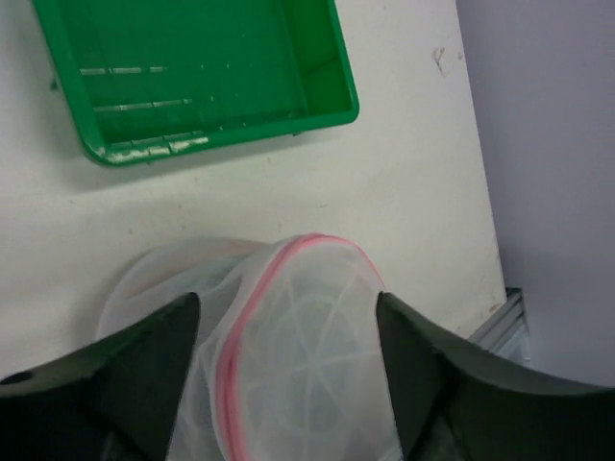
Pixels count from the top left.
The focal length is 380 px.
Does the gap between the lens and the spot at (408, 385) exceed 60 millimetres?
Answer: yes
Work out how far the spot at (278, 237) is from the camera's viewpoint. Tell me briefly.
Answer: The range from the camera to the spot at (278, 237) is 374 millimetres.
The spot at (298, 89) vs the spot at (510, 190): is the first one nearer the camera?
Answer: yes
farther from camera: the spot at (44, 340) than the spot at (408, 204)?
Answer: no
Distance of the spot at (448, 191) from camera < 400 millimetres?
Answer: no
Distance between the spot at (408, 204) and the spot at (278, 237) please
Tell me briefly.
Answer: The 3D distance between the spot at (408, 204) and the spot at (278, 237) comes to 225 millimetres.
